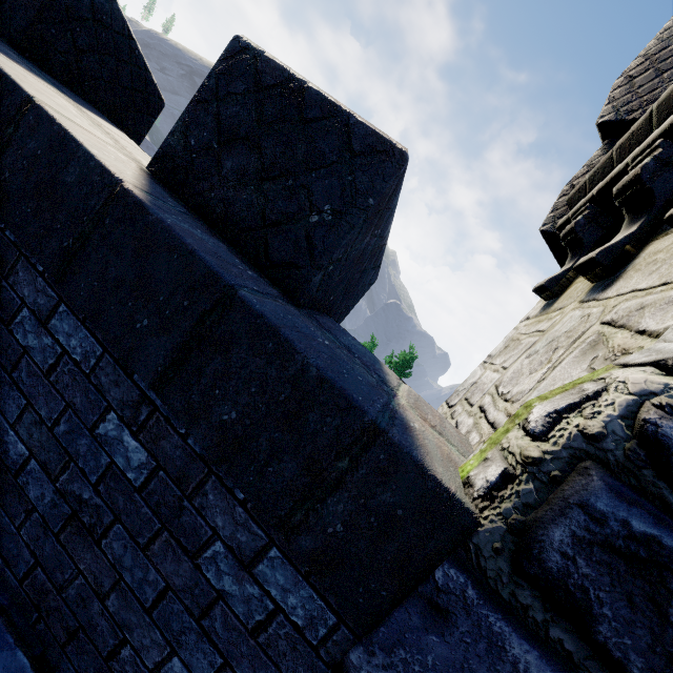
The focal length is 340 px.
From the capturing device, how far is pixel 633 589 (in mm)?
861

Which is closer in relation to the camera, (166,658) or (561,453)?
(561,453)

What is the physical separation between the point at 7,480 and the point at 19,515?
17 centimetres

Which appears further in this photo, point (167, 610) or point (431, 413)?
point (431, 413)

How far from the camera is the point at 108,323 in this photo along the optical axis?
4.49ft

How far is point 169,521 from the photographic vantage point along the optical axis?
127 cm

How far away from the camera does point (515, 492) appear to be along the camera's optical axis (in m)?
0.97

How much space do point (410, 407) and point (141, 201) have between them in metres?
1.50

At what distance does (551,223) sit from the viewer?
401 cm

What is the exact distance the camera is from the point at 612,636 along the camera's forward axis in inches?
34.2

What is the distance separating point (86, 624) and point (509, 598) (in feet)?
5.26

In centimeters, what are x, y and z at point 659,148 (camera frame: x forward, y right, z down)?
(215, 206, -120)

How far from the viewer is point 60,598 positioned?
1.39m

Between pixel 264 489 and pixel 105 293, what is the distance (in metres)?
1.01

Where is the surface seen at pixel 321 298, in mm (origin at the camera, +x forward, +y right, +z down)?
(2160, -98, -246)

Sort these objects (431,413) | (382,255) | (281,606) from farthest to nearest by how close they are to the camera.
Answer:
1. (382,255)
2. (431,413)
3. (281,606)

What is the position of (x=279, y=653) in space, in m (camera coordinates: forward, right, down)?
(1.14, -0.19, 1.07)

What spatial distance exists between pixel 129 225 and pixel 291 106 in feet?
3.76

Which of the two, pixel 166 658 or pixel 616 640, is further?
pixel 166 658

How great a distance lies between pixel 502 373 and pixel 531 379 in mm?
716

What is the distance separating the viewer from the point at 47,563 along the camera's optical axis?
142 centimetres

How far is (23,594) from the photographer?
4.75 ft

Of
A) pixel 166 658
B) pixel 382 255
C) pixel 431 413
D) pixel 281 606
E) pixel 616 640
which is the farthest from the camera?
pixel 382 255
